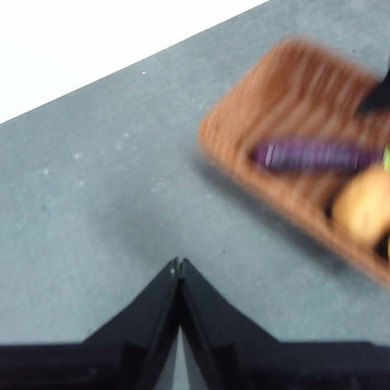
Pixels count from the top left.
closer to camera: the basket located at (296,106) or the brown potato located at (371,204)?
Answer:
brown potato
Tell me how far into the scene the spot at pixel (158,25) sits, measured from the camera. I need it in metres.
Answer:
0.815
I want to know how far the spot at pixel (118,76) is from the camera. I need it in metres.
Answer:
0.827
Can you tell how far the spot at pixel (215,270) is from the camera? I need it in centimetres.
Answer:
53.1
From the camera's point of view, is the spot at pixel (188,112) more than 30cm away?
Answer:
yes
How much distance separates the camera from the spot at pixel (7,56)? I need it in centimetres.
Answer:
69.0
